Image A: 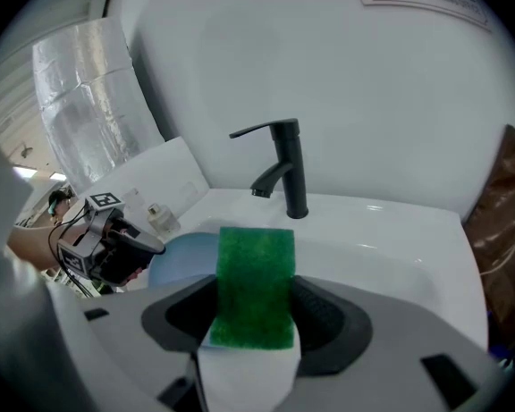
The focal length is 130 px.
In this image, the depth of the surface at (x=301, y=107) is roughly 23.1 centimetres.
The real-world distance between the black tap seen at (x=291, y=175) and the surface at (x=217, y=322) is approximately 21.5 centimetres.
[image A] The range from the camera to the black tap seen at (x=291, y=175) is 21.7 centimetres.
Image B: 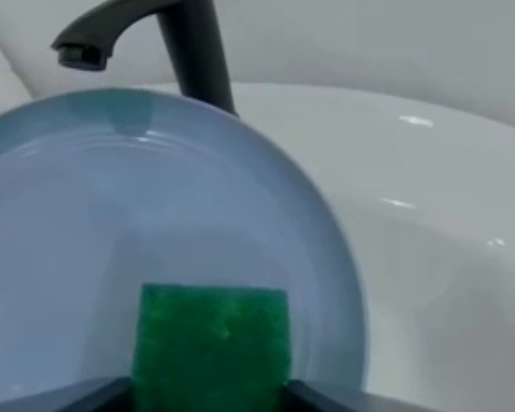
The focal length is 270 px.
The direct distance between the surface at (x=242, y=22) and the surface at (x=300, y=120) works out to 11.7 centimetres.
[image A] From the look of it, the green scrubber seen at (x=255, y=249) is 10.7 centimetres from the camera.
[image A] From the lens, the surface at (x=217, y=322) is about 8.7 centimetres away.
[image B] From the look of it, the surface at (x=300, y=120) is 23.3 centimetres from the camera.
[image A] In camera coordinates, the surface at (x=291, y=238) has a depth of 10.9 centimetres.
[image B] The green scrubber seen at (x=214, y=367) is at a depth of 8.6 centimetres.
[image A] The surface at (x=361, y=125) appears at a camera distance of 19.1 centimetres.
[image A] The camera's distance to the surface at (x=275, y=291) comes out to 9.6 centimetres.
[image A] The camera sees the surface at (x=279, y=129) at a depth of 17.5 centimetres.
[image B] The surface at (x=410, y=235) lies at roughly 18.4 centimetres from the camera.
